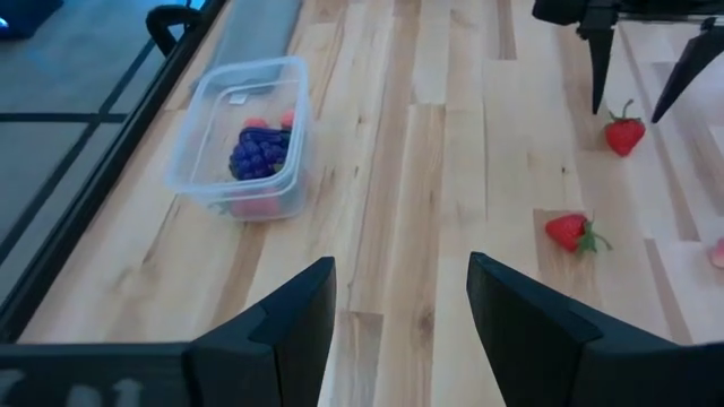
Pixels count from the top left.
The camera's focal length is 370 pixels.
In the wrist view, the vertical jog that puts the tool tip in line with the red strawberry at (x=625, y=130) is 0.5 cm up.
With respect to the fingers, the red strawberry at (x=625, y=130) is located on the right.
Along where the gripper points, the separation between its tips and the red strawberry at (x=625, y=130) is 26.4 cm.
